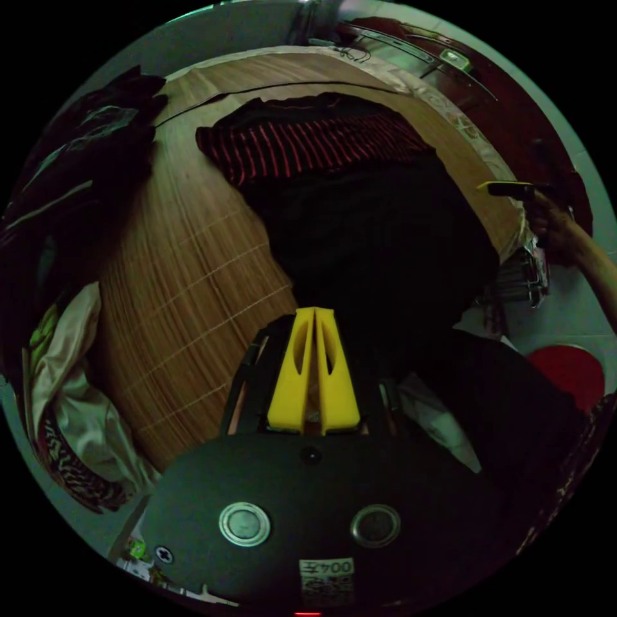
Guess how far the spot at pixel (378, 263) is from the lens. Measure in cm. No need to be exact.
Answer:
About 27 centimeters
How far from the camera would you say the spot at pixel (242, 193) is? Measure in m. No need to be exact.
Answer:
About 0.24 meters
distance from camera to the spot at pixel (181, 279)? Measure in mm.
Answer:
About 224 millimeters
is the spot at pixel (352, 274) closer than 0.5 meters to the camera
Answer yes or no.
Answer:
Yes
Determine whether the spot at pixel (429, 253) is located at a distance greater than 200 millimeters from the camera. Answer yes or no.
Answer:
Yes
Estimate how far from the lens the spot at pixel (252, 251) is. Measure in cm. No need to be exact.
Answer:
About 24 centimeters
